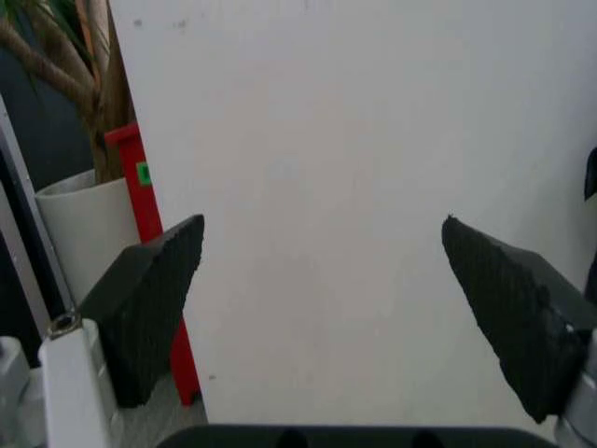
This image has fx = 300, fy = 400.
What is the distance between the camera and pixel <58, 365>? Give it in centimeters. The depth is 6.3 cm.
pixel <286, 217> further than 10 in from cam Yes.
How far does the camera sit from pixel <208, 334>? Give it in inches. 23.5 in or so.
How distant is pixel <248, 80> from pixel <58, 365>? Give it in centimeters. My estimate is 44.8 cm.
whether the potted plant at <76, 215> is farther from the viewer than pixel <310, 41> Yes.
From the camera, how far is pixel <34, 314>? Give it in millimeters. Around 737 mm.
